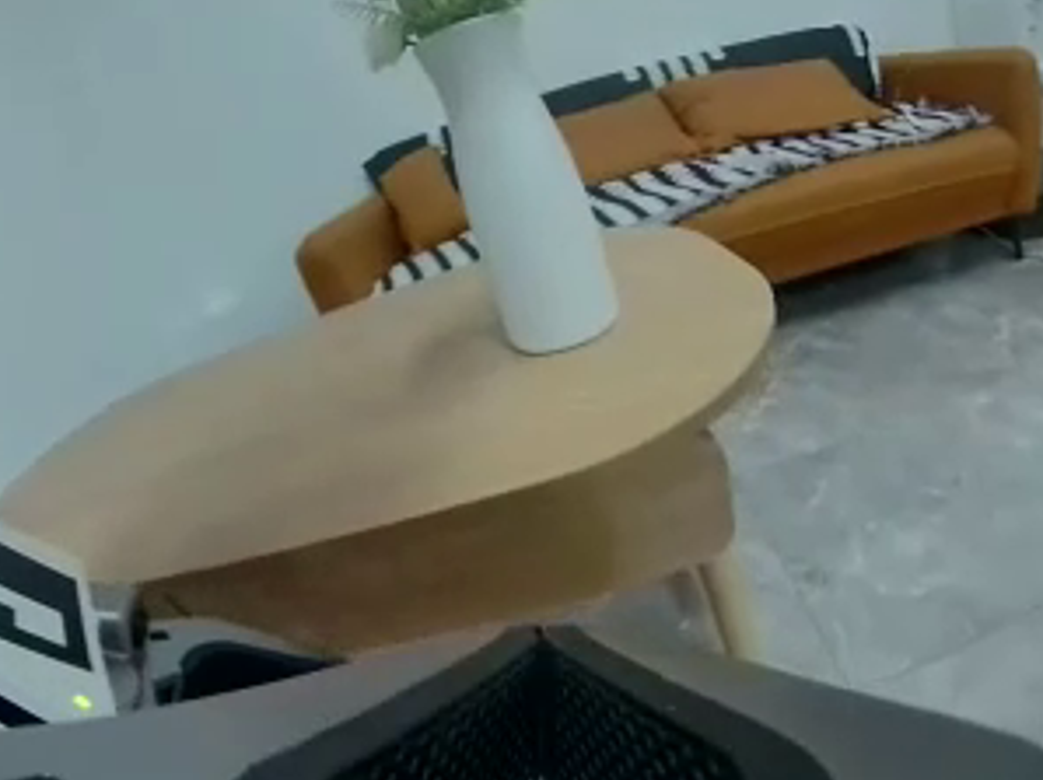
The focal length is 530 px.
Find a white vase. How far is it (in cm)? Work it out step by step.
Position in the image: (537, 232)
Edges: (469, 21), (572, 345)
Size in pixels = sqrt((572 - 469)**2 + (345 - 21)**2) = 340 px
Real size ~ 22.7 cm
Distance from the camera = focal length * real size / size in pixels = 530 * 22.7 / 340 = 35.4 cm
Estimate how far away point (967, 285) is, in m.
1.074
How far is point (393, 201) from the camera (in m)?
1.275
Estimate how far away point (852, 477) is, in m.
0.746
